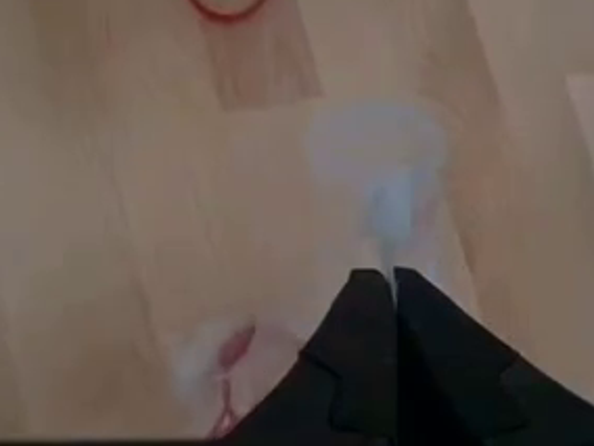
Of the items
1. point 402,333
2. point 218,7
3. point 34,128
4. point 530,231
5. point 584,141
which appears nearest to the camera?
point 402,333

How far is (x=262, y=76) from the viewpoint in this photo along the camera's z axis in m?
0.27

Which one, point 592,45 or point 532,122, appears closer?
point 532,122

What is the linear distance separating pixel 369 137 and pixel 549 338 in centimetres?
11.6

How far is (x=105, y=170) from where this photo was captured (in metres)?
0.24

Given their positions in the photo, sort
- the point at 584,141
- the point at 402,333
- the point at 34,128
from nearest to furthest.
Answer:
the point at 402,333 < the point at 34,128 < the point at 584,141

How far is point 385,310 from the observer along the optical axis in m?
0.09

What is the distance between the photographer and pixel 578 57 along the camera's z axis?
0.32 m

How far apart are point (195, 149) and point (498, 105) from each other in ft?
0.46

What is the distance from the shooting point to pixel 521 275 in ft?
0.95

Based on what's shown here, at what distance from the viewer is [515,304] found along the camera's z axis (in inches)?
11.21

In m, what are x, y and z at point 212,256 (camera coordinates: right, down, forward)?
(-0.030, 0.012, 0.246)

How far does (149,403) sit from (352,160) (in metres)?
0.12

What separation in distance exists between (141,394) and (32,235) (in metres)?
0.06

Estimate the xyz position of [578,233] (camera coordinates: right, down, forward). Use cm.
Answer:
(12.9, 0.5, 30.3)

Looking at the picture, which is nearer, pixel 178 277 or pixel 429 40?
pixel 178 277

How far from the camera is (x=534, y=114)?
308mm

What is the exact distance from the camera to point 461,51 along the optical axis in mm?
300

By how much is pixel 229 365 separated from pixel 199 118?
0.09m

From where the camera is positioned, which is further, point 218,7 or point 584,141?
point 584,141

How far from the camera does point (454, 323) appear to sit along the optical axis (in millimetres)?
85

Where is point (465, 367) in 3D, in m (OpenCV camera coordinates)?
(0.018, 0.015, 0.073)
